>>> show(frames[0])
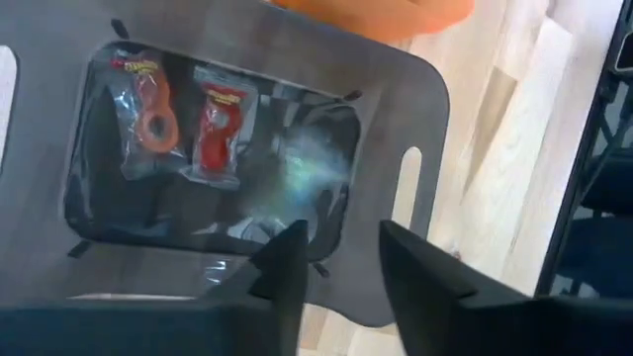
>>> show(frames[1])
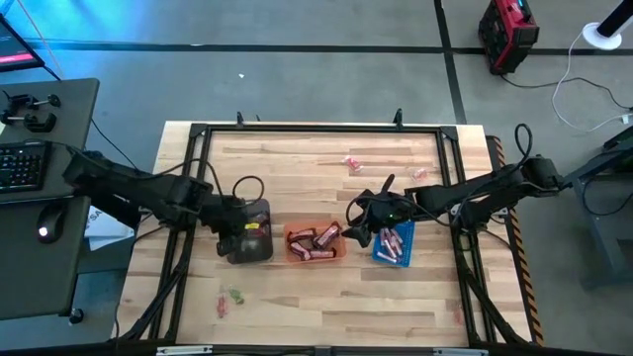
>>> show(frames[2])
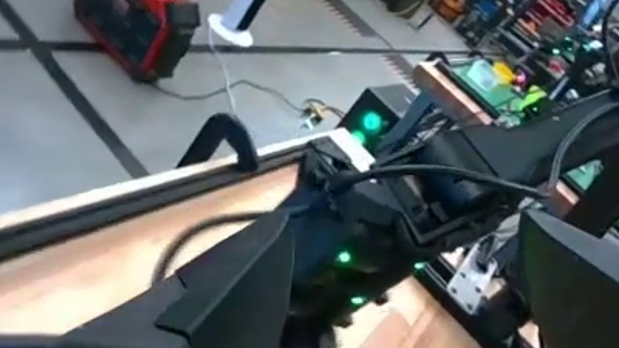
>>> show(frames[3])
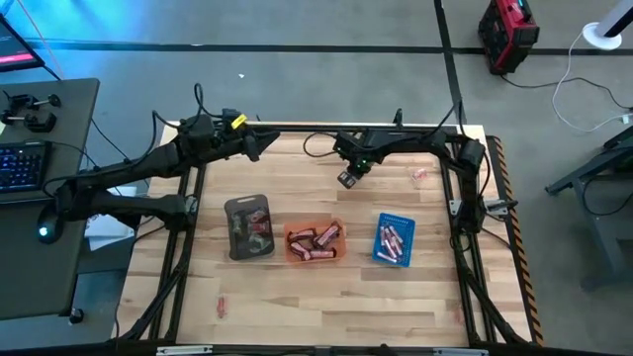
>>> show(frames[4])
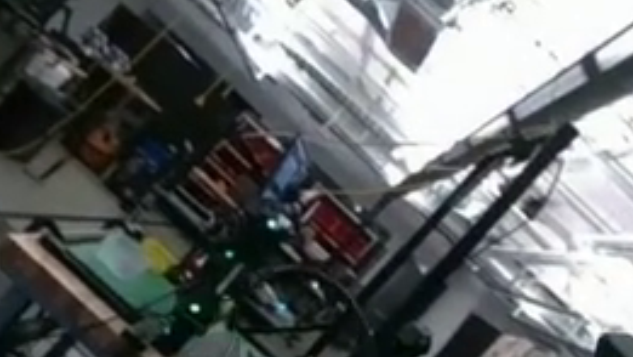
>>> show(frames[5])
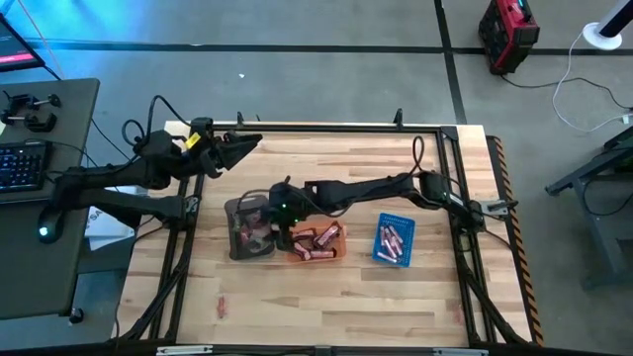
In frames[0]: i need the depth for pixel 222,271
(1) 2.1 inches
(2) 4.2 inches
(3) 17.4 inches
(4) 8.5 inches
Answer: (4) 8.5 inches
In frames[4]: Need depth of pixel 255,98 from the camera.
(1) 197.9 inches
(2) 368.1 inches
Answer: (1) 197.9 inches
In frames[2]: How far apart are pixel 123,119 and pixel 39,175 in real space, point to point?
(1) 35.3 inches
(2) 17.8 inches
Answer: (2) 17.8 inches
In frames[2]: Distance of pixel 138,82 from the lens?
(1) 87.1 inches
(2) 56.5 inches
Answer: (1) 87.1 inches
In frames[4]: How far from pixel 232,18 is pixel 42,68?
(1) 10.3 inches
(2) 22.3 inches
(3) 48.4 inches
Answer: (3) 48.4 inches
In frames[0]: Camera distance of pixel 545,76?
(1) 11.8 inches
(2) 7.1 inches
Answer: (1) 11.8 inches
